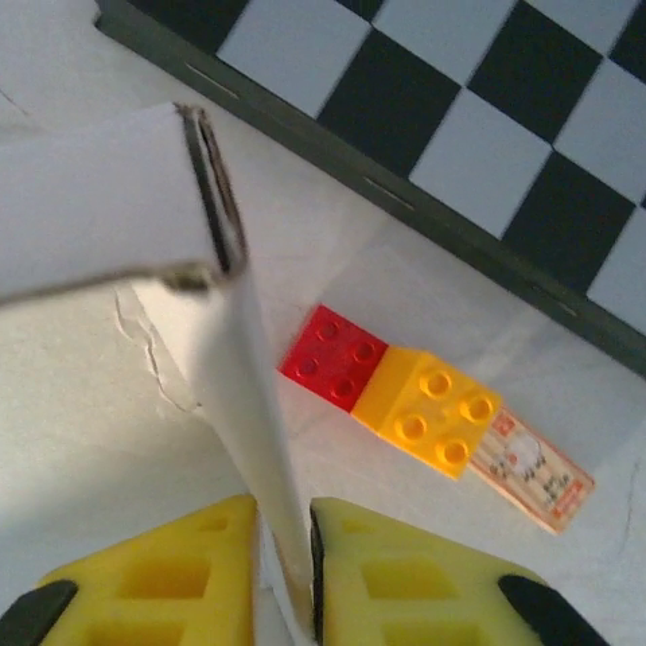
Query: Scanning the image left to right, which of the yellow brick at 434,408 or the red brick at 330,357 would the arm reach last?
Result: the yellow brick
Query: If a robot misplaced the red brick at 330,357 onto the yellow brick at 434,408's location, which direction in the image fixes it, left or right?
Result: left
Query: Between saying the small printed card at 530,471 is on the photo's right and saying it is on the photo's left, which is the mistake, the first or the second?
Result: the second
